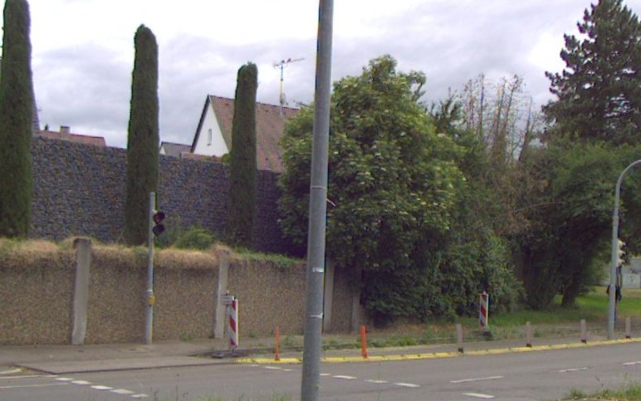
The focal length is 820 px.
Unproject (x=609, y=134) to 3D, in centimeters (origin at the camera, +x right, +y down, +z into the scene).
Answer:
(1320, -285, 3859)

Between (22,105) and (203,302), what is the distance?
6.37 meters

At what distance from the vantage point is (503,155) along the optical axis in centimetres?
3193

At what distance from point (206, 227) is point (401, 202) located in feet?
19.2

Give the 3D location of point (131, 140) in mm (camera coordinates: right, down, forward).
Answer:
(-5015, -1513, 21705)

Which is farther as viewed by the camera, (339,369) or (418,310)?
(418,310)

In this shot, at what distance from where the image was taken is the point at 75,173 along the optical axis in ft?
72.0

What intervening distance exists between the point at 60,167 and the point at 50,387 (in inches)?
448

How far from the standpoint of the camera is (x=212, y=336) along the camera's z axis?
20.0 m

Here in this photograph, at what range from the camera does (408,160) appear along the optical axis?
80.8 feet

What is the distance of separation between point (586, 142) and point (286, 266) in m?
20.2

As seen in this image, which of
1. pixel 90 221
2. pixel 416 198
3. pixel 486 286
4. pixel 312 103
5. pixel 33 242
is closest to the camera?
pixel 312 103

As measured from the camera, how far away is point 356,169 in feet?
75.5

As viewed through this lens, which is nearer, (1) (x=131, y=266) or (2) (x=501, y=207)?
(1) (x=131, y=266)

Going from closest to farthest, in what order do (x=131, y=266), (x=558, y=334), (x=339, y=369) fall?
(x=339, y=369), (x=131, y=266), (x=558, y=334)

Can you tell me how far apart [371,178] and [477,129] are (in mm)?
10133

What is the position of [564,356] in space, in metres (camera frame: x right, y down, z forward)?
(5.28, 3.26, 17.73)

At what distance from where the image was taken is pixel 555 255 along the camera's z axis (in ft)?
128

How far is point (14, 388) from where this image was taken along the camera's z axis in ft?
35.0

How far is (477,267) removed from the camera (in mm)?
29889

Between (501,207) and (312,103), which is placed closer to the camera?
(312,103)

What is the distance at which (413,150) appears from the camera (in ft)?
81.6

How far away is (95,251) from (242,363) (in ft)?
17.1
